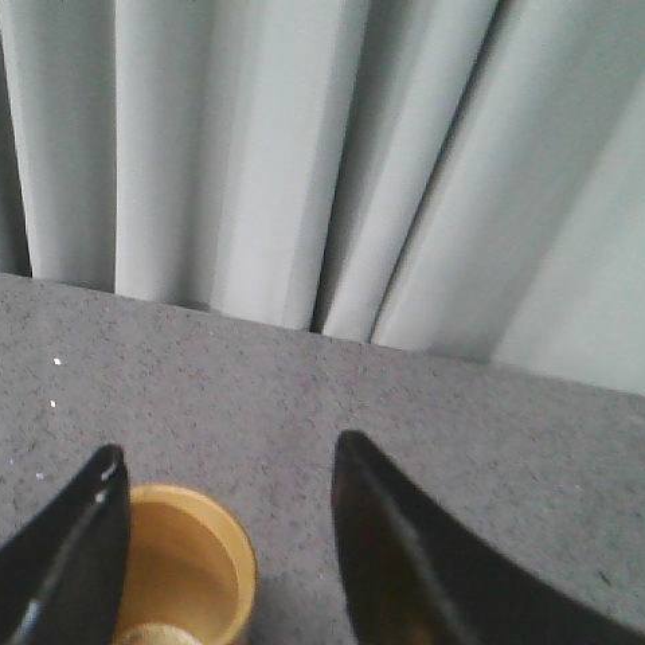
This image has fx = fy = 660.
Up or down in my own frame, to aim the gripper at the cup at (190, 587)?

down

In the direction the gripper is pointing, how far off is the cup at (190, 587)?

15.1 centimeters

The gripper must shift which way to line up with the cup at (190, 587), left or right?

left

